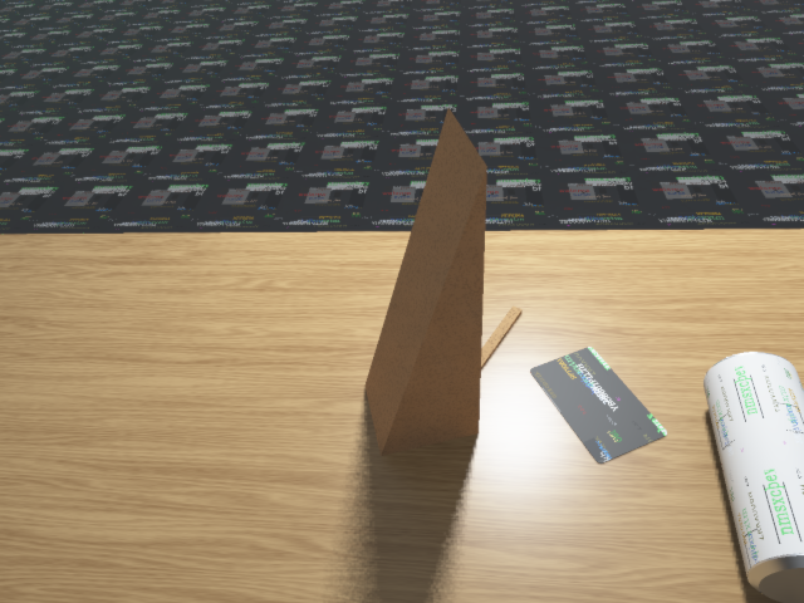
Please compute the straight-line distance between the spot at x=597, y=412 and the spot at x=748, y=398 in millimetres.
91
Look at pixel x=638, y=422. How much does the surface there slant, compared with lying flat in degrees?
0
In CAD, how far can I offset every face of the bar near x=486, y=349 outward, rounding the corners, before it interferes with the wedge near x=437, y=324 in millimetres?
10
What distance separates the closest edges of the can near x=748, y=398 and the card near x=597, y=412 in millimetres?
27
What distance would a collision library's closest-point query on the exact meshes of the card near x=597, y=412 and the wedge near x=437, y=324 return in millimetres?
52
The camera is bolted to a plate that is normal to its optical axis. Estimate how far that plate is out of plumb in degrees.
43
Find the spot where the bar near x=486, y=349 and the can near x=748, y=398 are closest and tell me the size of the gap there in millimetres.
139
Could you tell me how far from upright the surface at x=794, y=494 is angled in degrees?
74
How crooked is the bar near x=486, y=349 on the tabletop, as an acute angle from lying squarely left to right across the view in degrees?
56
